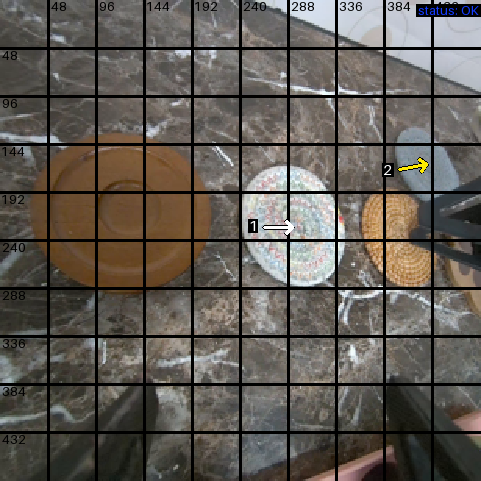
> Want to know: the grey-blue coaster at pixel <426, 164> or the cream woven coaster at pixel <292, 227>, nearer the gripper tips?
the cream woven coaster
